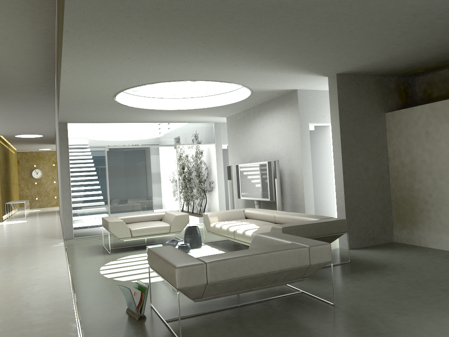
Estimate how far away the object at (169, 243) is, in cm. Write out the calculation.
Edge pixels: (162, 243), (177, 244)
True size ≈ 22.4 cm
Size in pixels = √((177 − 162)² + (244 − 243)²) = 15 px
Focal length ≈ 390 px
Distance from the camera = focal length × true size / size in pixels = 390 × 22.4 / 15 = 582.4 cm
